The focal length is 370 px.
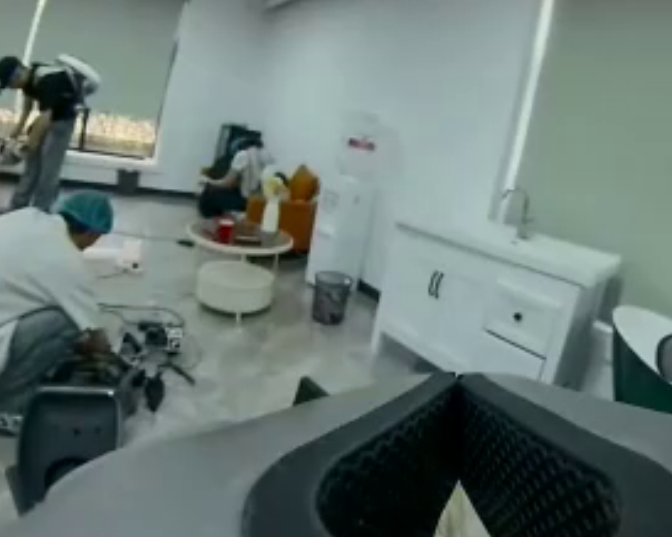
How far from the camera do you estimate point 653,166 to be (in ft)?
4.172

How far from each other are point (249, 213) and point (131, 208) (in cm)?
183.3

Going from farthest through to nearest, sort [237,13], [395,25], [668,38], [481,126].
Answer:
[237,13]
[395,25]
[481,126]
[668,38]

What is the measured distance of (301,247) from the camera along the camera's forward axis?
3228 mm

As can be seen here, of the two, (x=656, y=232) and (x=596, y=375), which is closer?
(x=656, y=232)

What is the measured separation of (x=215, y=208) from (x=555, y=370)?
112.13 inches

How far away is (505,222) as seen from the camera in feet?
6.260

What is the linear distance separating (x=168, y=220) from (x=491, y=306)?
3.299 meters

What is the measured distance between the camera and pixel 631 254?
141.0 centimetres

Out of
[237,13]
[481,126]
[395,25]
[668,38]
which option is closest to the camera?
[668,38]

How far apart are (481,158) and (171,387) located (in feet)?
6.309

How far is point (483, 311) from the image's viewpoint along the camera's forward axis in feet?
4.769

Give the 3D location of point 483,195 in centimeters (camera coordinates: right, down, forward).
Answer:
(83.5, -40.5, 197.9)

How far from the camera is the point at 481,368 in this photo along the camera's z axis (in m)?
1.484

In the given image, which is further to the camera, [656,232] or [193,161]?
[193,161]

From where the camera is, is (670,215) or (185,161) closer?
(670,215)

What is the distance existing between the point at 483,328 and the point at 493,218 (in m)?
0.772

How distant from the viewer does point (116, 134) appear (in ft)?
14.217

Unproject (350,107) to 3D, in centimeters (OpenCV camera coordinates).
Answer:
(7.9, -134.5, 296.5)

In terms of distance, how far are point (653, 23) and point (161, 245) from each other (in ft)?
12.061

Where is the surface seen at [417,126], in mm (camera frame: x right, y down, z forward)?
(528, -965, 2373)

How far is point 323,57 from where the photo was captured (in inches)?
130.65

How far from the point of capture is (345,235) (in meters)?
2.625
